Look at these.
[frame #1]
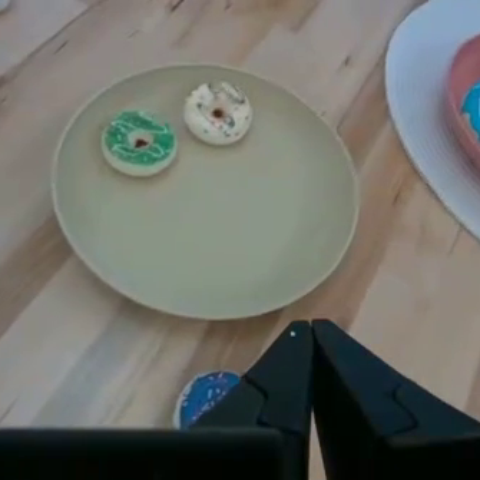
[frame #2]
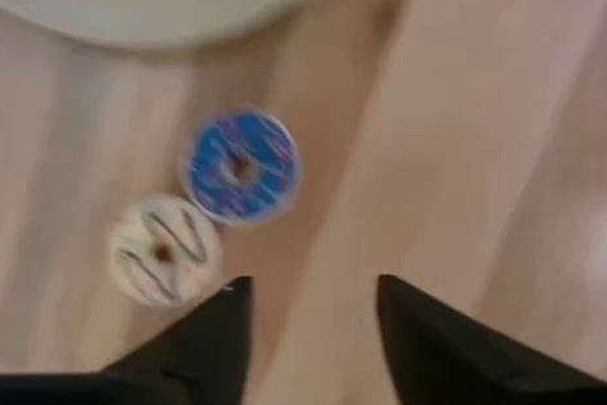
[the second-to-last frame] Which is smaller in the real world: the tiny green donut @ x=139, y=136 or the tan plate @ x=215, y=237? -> The tiny green donut.
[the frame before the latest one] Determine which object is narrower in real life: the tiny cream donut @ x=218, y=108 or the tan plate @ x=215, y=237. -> The tiny cream donut.
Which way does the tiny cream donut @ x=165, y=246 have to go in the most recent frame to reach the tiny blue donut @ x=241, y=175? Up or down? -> Up.
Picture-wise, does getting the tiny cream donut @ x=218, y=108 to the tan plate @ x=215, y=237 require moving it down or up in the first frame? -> Down.
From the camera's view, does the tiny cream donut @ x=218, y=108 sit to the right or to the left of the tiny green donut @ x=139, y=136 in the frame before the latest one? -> Right.
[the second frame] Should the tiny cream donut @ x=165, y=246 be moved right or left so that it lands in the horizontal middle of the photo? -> Right.
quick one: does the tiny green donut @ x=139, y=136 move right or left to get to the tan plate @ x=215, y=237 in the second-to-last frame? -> Right.
